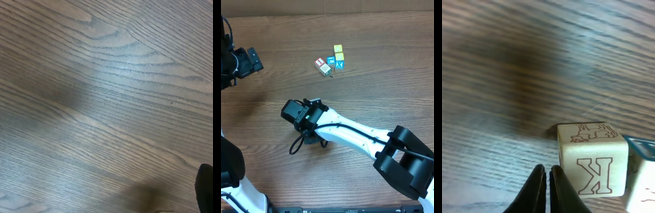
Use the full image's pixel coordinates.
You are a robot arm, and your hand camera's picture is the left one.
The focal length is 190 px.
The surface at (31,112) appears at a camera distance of 257 millimetres.
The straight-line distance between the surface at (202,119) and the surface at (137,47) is 158 millimetres.
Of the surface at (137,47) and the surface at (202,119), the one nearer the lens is the surface at (137,47).
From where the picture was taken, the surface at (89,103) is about 271 millimetres away.
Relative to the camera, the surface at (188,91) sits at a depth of 299 millimetres.
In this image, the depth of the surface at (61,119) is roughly 268 millimetres.
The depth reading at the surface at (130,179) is 315 millimetres.
